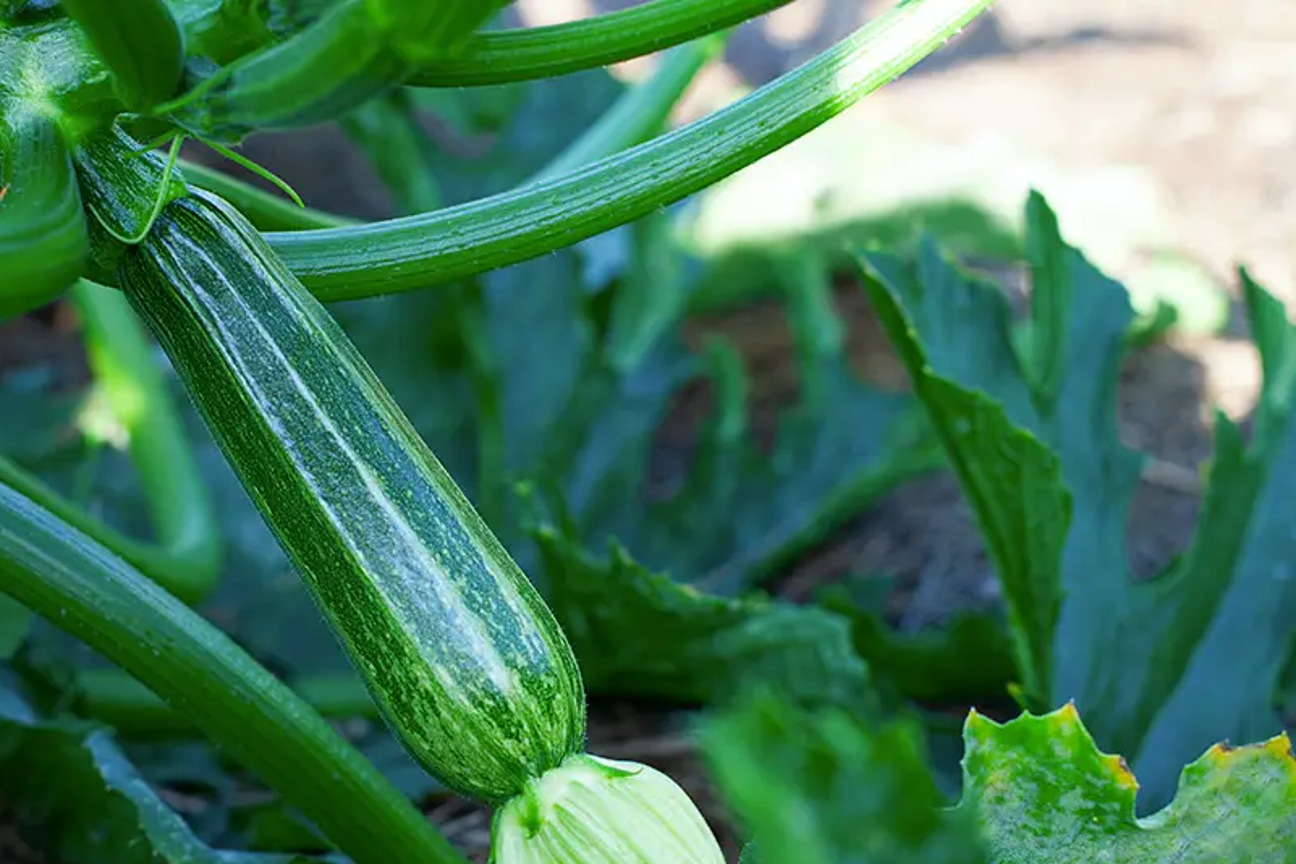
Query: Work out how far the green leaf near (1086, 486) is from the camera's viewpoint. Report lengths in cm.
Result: 79 centimetres.
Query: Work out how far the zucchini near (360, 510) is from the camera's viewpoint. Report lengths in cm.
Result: 59 centimetres.
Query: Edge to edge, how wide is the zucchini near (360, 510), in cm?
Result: 4 centimetres.
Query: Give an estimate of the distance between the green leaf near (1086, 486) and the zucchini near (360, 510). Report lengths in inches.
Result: 11 inches.
